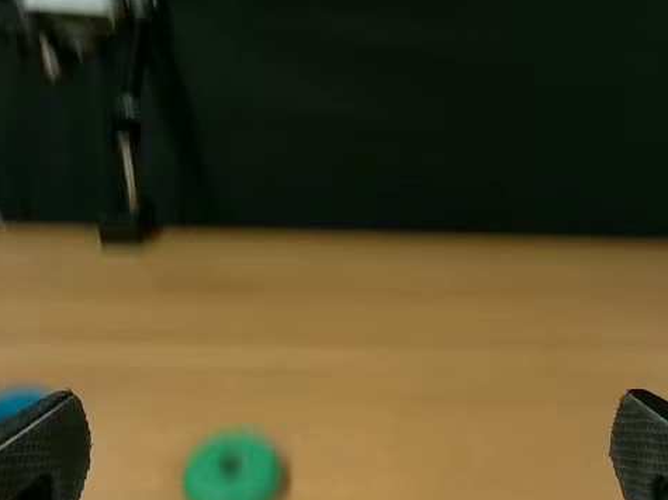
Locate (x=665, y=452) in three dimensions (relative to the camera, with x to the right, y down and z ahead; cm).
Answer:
(4.8, 2.9, 7.9)

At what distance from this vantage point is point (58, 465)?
89 mm

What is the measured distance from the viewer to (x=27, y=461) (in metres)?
0.08

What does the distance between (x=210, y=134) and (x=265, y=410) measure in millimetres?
429

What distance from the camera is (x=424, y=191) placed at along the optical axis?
0.73 metres

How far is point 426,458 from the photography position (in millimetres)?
366

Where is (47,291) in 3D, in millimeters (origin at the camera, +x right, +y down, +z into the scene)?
(-281, 40, 541)

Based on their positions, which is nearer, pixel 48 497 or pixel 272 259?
pixel 48 497

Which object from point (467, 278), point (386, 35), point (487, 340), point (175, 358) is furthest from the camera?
point (386, 35)

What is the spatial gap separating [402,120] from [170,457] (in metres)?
0.48

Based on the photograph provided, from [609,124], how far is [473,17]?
220 mm

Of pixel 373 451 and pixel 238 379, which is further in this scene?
pixel 238 379

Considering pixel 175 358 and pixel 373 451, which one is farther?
pixel 175 358

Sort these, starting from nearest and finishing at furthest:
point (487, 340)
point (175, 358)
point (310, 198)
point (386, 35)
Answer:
point (175, 358) → point (487, 340) → point (386, 35) → point (310, 198)

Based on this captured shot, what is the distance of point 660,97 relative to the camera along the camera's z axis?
2.141 ft

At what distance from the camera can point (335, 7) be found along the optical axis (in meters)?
0.64

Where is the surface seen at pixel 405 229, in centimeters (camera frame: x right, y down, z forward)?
(9.9, -2.9, 75.2)

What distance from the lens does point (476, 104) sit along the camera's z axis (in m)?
0.68

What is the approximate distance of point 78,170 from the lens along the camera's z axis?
73.6 cm

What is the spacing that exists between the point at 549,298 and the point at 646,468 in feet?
1.62

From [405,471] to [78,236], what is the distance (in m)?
0.48

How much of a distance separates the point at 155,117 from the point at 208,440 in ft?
1.62

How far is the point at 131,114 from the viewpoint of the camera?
24.48 inches
